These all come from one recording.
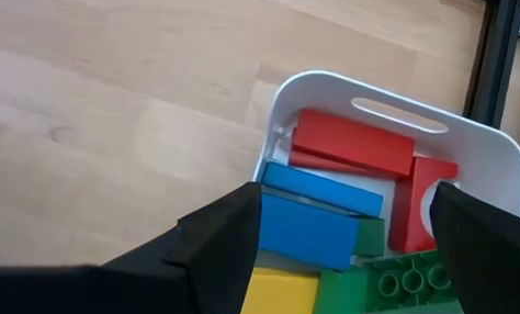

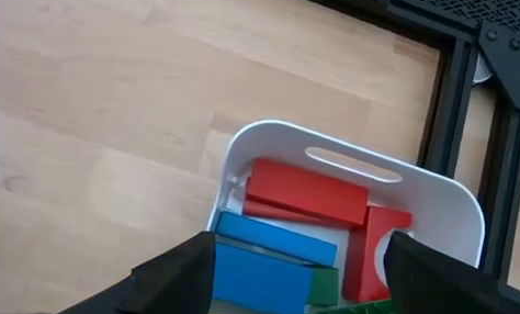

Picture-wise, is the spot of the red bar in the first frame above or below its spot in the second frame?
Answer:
Above.
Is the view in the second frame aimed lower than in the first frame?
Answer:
No.
